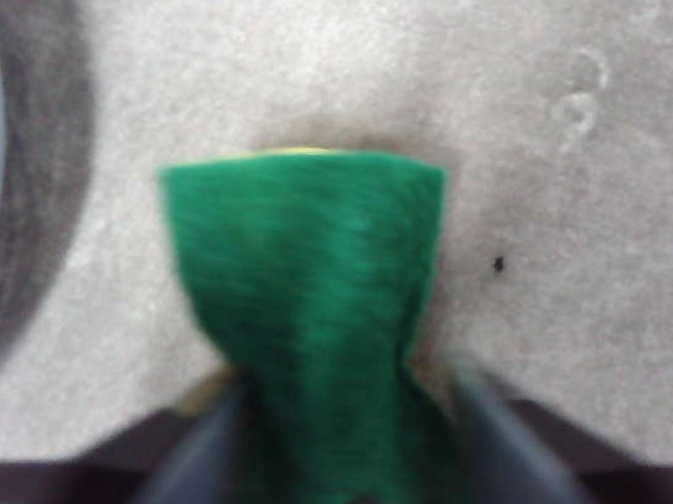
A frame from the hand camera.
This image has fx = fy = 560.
How far is the surface at (280, 92) from where the picture was taken? Answer: roughly 14.7 centimeters
Estimate, in the real 3D scene, the distance from the surface at (138, 483) to the surface at (43, 238). Answer: roughly 9.7 centimeters
Give me the depth of the surface at (4, 451). Answer: roughly 14.4 centimeters
What's the range from the camera to the surface at (138, 483)? Answer: roughly 7.0 centimeters
